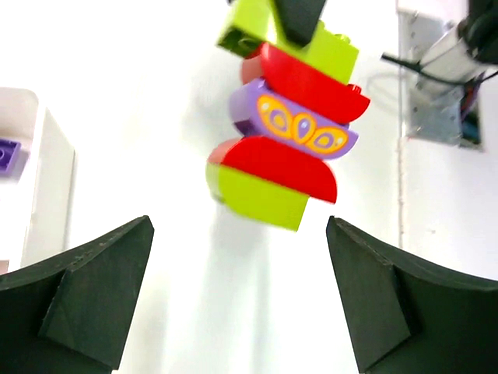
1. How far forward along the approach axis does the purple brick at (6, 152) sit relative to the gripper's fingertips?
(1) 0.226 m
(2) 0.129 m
(2) 0.129 m
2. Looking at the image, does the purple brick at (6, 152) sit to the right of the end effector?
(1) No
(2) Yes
(1) No
